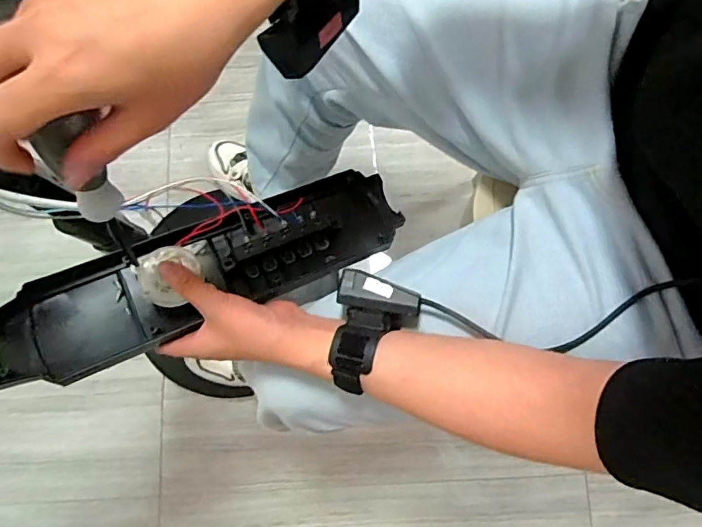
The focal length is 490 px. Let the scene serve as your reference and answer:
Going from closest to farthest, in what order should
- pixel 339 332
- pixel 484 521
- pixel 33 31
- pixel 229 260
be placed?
pixel 33 31, pixel 339 332, pixel 229 260, pixel 484 521

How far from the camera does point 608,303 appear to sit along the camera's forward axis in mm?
398

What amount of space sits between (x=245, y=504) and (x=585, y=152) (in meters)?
0.873

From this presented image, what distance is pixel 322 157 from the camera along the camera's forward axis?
2.587 ft

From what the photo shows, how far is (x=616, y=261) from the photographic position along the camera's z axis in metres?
0.401

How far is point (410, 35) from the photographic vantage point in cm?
50.2

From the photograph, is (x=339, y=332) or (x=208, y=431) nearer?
(x=339, y=332)

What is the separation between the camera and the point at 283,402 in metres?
0.437

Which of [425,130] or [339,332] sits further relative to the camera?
[425,130]

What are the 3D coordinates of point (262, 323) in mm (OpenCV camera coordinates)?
(-70, 48, 400)

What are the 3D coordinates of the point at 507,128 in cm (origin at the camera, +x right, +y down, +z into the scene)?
(15.1, -12.9, 46.5)

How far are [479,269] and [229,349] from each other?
0.230 meters

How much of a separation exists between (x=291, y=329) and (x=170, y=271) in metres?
0.108

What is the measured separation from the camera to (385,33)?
1.668 ft

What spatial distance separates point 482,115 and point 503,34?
0.270 feet

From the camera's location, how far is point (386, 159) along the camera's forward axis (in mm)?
1058

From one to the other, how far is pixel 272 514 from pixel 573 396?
803 millimetres

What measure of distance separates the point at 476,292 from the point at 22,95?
0.340 metres

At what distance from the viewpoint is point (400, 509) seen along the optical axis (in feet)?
3.058

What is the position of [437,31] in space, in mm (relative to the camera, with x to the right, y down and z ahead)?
(88, -234, 494)

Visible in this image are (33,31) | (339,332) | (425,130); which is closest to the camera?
(33,31)

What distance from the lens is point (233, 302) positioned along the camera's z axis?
406 mm

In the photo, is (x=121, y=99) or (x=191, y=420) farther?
(x=191, y=420)
